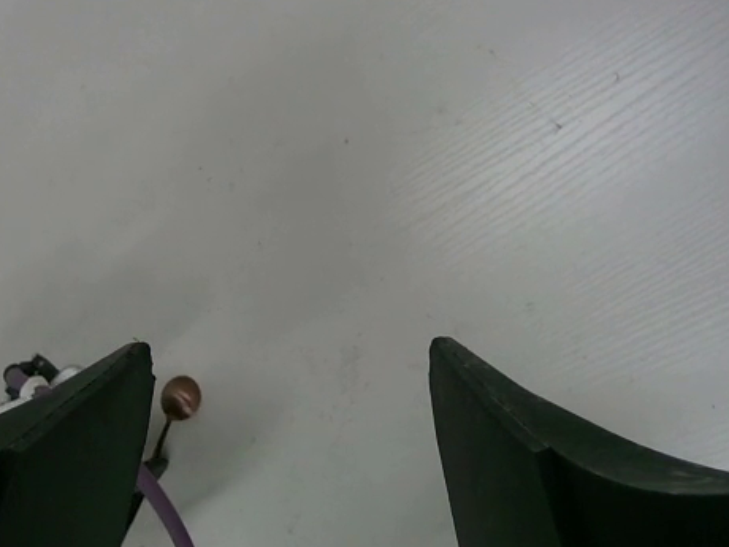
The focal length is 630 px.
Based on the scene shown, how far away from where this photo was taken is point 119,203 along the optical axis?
0.446m

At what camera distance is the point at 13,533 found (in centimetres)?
7.7

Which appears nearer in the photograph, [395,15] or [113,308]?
[395,15]

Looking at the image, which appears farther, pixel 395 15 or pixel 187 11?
pixel 187 11

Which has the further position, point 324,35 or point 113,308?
point 113,308

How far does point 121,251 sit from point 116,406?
0.355m

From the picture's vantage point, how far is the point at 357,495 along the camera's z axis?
0.388 metres

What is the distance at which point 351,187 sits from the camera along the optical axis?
15.34 inches

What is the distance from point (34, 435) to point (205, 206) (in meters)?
0.349

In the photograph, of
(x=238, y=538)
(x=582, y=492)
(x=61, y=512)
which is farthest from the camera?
(x=238, y=538)

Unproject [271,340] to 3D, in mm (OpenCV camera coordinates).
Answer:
(-61, 43, 406)

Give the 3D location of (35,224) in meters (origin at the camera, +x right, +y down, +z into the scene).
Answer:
(-0.259, -0.039, 0.472)

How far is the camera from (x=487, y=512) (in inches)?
4.04

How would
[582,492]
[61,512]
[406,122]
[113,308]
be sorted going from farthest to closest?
[113,308] → [406,122] → [61,512] → [582,492]

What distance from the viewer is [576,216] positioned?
13.74 inches

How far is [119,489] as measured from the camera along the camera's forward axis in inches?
4.65

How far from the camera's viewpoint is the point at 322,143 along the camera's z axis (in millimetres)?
396

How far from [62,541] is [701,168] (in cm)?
33.6

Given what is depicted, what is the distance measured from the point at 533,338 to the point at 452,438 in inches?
9.49

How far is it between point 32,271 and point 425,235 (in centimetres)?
31.4

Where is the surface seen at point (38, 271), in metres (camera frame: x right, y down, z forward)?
(-0.256, -0.001, 0.472)

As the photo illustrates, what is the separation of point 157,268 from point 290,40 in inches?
7.12

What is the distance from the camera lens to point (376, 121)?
1.264ft
